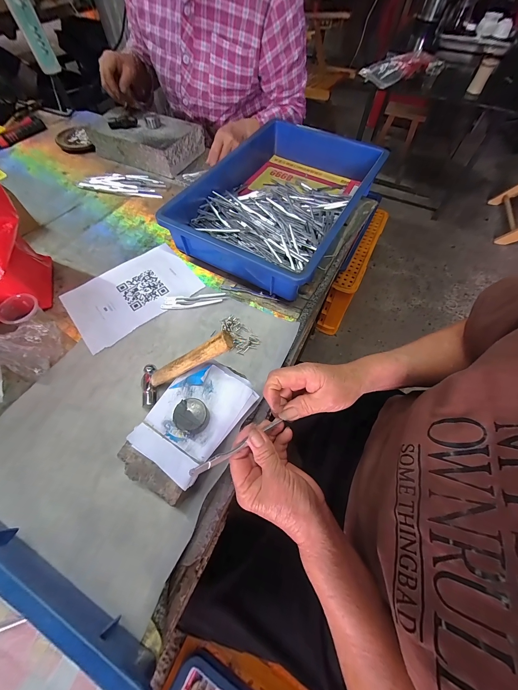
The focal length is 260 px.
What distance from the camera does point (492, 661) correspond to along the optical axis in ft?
0.459

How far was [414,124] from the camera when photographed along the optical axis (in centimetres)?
134.8

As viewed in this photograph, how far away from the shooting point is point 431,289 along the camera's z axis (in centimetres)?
112.0

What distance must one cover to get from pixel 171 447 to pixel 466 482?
274 millimetres

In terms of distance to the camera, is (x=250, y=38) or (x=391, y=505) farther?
(x=250, y=38)

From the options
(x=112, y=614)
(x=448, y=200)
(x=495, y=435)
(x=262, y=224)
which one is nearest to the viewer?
(x=495, y=435)

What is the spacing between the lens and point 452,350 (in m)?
0.300

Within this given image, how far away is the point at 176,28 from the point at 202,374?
75.4cm

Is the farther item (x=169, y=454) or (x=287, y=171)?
(x=287, y=171)

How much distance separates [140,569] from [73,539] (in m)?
0.082

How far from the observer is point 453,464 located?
20.1 centimetres

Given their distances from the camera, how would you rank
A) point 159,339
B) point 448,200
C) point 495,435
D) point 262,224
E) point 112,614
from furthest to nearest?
point 448,200 > point 262,224 > point 159,339 > point 112,614 > point 495,435

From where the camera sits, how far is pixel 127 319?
423 mm

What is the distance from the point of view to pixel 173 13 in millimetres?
537

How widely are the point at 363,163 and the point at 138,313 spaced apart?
23.32 inches

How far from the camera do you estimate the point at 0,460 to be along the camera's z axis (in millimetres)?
317

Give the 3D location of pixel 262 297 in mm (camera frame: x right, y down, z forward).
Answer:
(6, -83, 453)

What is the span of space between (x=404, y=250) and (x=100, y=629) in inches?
57.80

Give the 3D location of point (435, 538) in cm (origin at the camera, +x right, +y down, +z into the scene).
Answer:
(12.8, 14.0, 18.7)

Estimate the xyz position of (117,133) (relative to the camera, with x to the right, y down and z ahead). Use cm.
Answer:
(-32.1, -47.9, 58.6)

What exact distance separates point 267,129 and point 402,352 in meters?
0.600

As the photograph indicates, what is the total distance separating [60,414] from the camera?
0.350 meters
